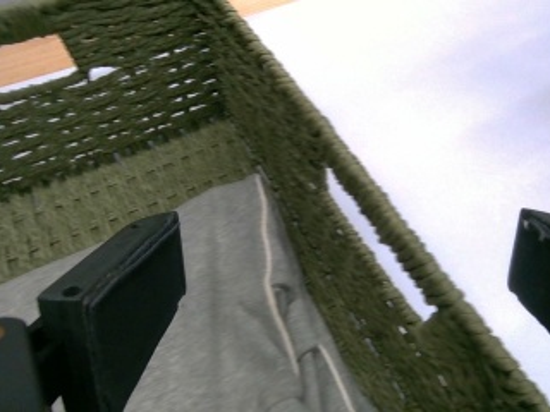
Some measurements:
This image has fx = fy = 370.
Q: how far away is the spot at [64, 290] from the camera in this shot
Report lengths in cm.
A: around 6.4 cm
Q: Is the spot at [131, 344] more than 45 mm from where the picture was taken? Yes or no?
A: yes
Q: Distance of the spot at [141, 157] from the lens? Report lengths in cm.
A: around 28.9 cm
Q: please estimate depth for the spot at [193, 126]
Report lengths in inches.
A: around 12.0 in
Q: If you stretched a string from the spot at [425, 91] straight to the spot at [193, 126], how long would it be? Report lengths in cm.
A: around 20.7 cm
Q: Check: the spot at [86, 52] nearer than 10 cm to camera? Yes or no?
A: no
